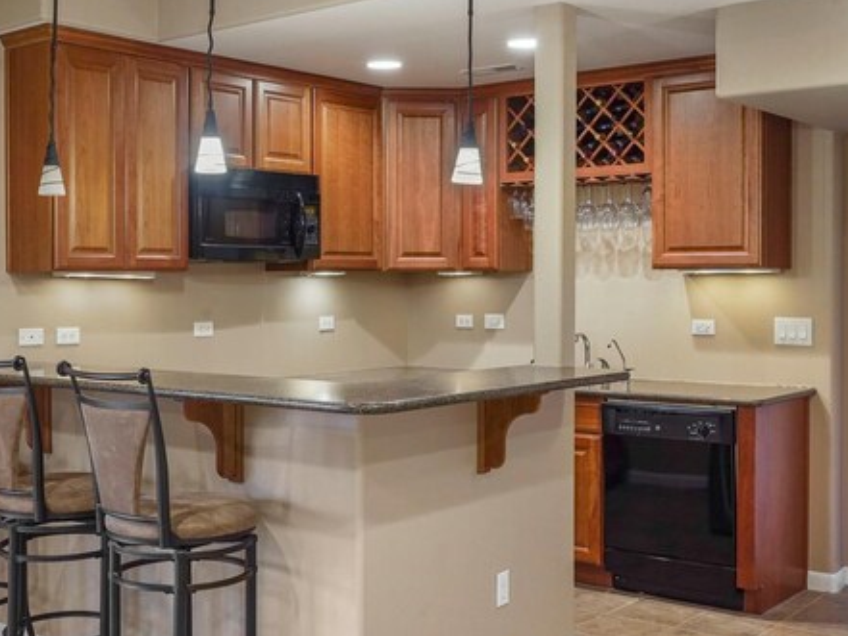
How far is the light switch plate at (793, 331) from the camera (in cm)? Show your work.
Opposite edges: (773, 331), (813, 331)
Real span ≈ 18.0 cm
Apparent span = 813 - 773 = 40 px
Focal length ≈ 1150 px
Distance = focal length * real span / apparent span = 1150 * 18.0 / 40 = 517.5 cm
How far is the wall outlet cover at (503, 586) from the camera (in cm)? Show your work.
Opposite edges: (503, 570), (502, 606)
Real span ≈ 11.9 cm
Apparent span = sqrt((503 - 502)^2 + (606 - 570)^2) = 36 px
Distance = focal length * real span / apparent span = 1150 * 11.9 / 36 = 380.1 cm
